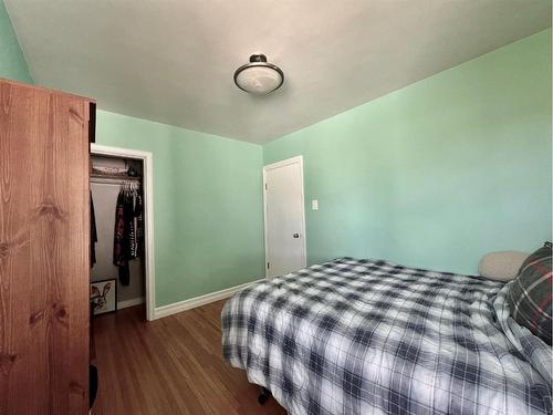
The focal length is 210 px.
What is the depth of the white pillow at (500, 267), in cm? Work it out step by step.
Edge pixels: (478, 273), (528, 253)
True size ≈ 37.1 cm
Size in pixels = √((528 − 478)² + (273 − 253)²) = 54 px
Distance = focal length × true size ÷ size in pixels = 210 × 37.1 ÷ 54 = 144.3 cm
